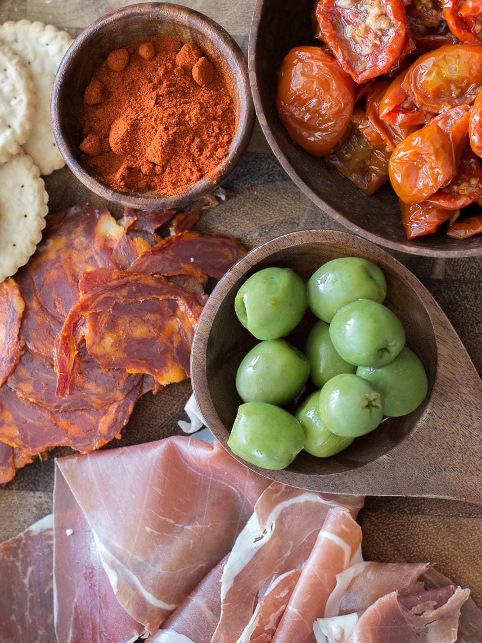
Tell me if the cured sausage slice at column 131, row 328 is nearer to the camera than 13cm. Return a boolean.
False
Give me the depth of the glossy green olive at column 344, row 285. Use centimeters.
26.1
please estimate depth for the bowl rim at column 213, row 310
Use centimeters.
27.8
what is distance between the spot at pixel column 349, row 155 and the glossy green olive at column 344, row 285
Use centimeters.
4.4
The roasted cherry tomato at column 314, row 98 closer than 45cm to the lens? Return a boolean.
True
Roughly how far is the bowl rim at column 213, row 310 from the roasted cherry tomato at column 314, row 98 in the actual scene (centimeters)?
7.7
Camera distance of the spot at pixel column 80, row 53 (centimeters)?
28.4
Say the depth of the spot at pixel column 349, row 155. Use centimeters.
26.9
